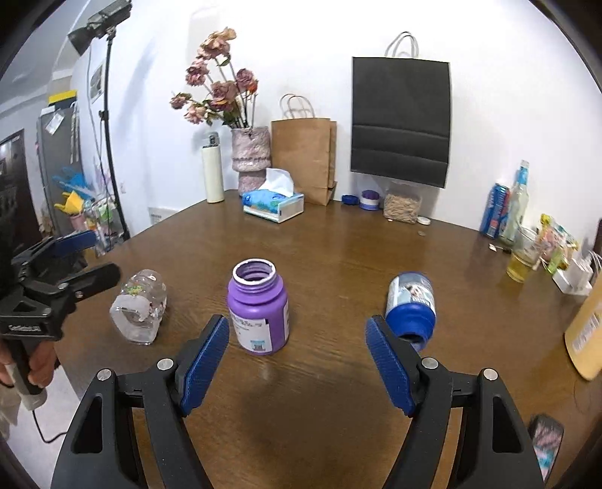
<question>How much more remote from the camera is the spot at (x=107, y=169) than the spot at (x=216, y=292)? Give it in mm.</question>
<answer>approx. 994 millimeters</answer>
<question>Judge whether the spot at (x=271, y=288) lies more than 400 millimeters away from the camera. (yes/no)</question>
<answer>no</answer>
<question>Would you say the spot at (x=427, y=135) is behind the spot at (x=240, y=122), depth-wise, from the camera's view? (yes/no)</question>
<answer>no</answer>
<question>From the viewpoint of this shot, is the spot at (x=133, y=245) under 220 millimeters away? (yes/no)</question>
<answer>no</answer>
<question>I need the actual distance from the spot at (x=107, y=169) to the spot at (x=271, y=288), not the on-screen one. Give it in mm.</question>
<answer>approx. 2064 millimeters</answer>
